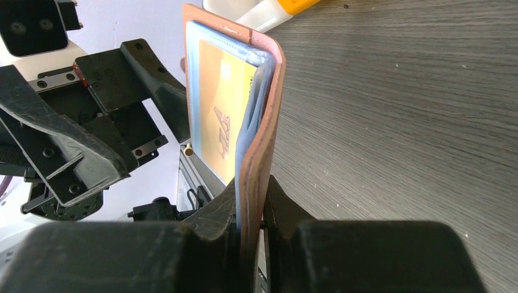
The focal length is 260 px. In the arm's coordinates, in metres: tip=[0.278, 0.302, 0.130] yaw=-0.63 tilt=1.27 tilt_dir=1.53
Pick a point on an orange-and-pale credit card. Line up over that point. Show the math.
Orange-and-pale credit card: pixel (227, 72)
Spot straight below the gripper: (385, 172)
Offset right in the picture ≈ 0.005 m, after correcting for the viewing angle (in raw pixels, the point is left of the landing spot)
Offset up in the picture ≈ 0.056 m
Picture right, in the arm's axes = (cos(yaw), sin(yaw)) = (cos(-0.63), sin(-0.63)) = (0.808, -0.589)
Picture up, in the arm's axes = (-sin(yaw), cos(yaw)) = (0.589, 0.808)
Move = offset right × picture right + offset up × picture up = 0.005 × (0.808, -0.589) + 0.056 × (0.589, 0.808) = (0.037, 0.042) m
New position = tip + move = (0.278, 0.302) + (0.037, 0.042) = (0.315, 0.344) m
Distance to move = √(0.037² + 0.042²) = 0.056 m
Lined up before moving (within 0.02 m)? 0.056 ≥ 0.02, so no
